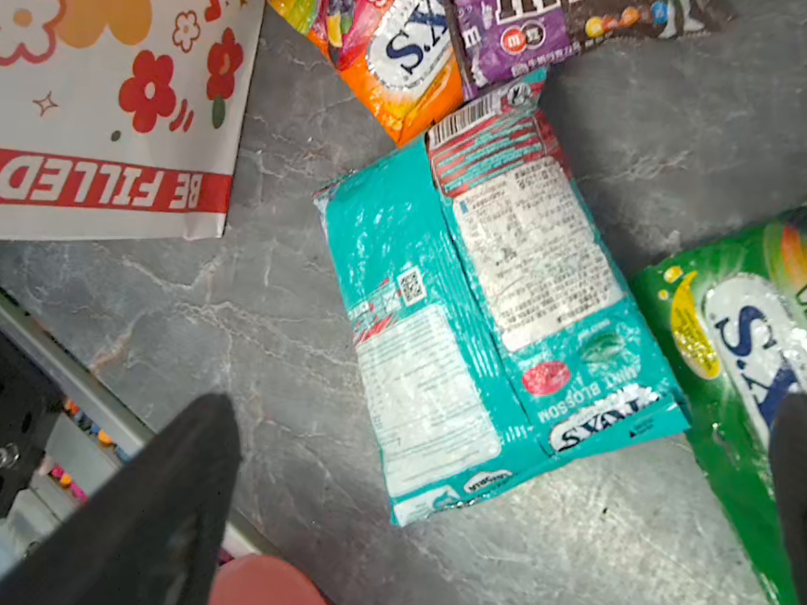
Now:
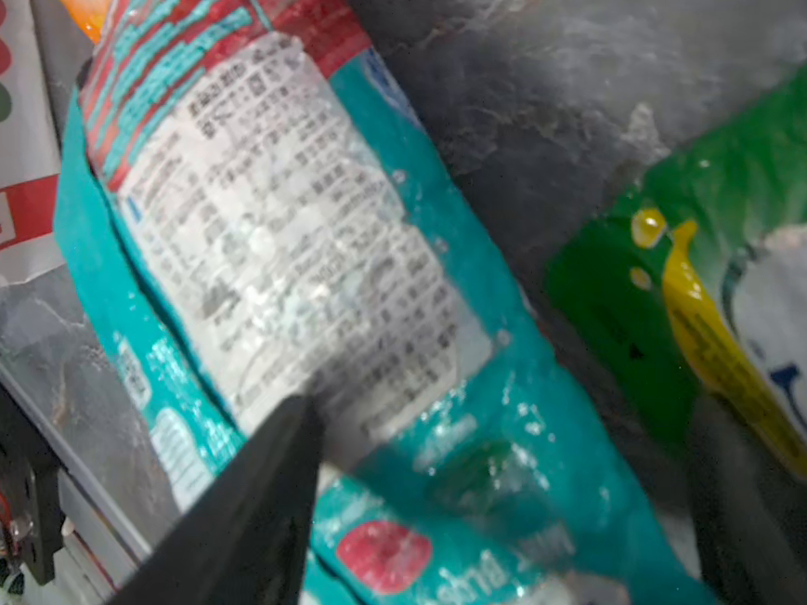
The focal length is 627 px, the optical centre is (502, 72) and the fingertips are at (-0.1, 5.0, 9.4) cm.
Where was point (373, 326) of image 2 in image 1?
[577, 277]
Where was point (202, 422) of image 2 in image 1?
[461, 312]
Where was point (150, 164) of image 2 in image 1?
[485, 191]
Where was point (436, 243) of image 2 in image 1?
[605, 254]
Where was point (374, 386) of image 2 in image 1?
[570, 301]
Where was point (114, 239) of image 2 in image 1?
[440, 217]
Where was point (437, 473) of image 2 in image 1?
[584, 343]
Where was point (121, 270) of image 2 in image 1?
[440, 233]
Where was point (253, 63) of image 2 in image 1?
[543, 166]
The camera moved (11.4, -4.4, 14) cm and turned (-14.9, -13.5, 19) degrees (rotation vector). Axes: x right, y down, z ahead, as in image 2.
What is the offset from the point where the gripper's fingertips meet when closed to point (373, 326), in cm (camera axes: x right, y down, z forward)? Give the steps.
Match in image 1: (577, 277)
Lens distortion: small
Corrected for the turn = (577, 277) rotated by (14.9, 13.5, -19) degrees = (764, 56)
Disparity in x = 764 - 373 = 391 px
Pixels from centre = 764 - 502 = 262 px
Depth = (focal length × move right - pixels from centre × move ahead) / disparity = (627 × 11.4 - 262 × 14) / 391 = (7147.8 - 3668) / 391 = 3479.8 / 391 = 8.9 cm
Right of the camera ≈ -1.8 cm
Down from the camera ≈ 3.4 cm
Offset = (right, down, depth) - fingertips = (-1.8, 3.4, 8.9) - (-0.1, 5.0, 9.4) = (-1.7, -1.6, -0.5) cm
Between the fingers? maybe
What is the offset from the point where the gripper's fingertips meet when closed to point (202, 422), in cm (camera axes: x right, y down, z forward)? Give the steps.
Match in image 1: (461, 312)
Lens distortion: small
Corrected for the turn = (461, 312) rotated by (14.9, 13.5, -19) degrees = (658, 120)
Disparity in x = 658 - 202 = 456 px
Pixels from centre = 658 - 502 = 156 px
Depth = (focal length × move right - pixels from centre × move ahead) / disparity = (627 × 11.4 - 156 × 14) / 456 = (7147.8 - 2184) / 456 = 4963.8 / 456 = 10.9 cm
Right of the camera ≈ -5.2 cm
Down from the camera ≈ 5.7 cm
Offset = (right, down, depth) - fingertips = (-5.2, 5.7, 10.9) - (-0.1, 5.0, 9.4) = (-5.1, 0.7, 1.5) cm
Between the fingers? no
